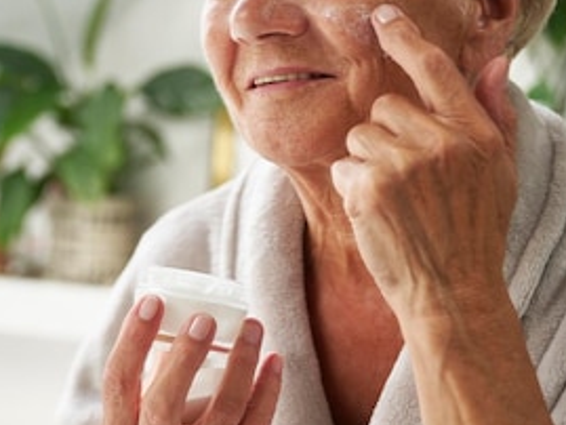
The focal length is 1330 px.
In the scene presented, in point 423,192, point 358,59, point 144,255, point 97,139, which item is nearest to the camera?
point 423,192

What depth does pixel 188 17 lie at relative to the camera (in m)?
2.82

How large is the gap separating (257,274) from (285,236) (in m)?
0.05

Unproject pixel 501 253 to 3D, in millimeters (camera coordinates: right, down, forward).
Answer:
(166, 31, 1032)

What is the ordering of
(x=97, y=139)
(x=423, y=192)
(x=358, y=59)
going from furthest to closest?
(x=97, y=139) > (x=358, y=59) > (x=423, y=192)

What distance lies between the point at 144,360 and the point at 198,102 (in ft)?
4.72

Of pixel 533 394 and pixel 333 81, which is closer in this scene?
pixel 533 394

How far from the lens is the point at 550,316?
3.95 feet

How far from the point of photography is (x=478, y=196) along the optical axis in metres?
1.02

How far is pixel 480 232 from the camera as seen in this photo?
102 cm

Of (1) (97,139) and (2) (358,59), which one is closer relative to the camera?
(2) (358,59)

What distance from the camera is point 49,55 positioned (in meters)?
2.85

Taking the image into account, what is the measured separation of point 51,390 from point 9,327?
0.36 m

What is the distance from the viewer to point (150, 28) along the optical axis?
112 inches

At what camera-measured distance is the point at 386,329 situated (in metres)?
1.33

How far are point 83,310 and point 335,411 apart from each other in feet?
4.19

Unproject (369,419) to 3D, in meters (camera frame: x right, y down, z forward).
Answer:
(0.08, 0.20, 1.32)

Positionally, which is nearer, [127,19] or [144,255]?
[144,255]

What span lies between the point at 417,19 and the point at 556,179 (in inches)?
7.9

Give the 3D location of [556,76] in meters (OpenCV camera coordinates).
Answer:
(0.50, -0.25, 2.45)

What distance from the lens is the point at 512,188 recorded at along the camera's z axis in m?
1.04

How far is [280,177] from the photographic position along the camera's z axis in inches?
55.4

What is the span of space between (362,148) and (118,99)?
1.53 metres
